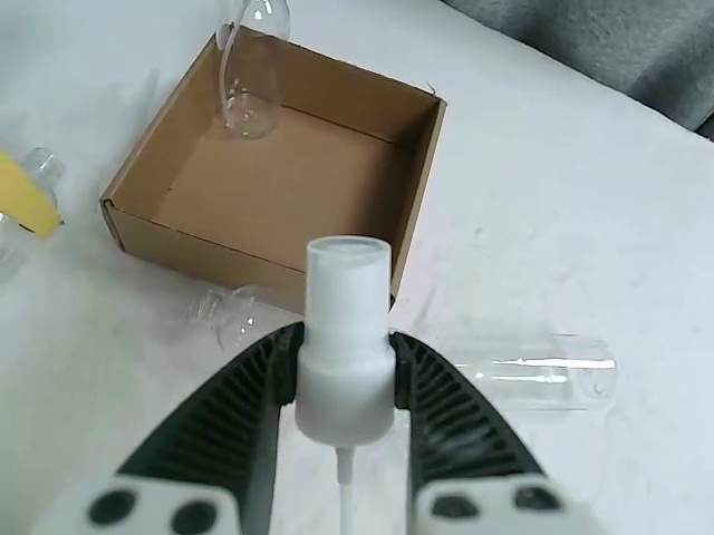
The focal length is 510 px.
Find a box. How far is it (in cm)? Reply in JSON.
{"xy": [145, 223], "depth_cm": 25.2}
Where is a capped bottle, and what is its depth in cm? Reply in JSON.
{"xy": [251, 84], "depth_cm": 32.2}
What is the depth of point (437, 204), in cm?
34.6
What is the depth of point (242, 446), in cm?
9.0
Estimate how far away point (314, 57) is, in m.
0.320
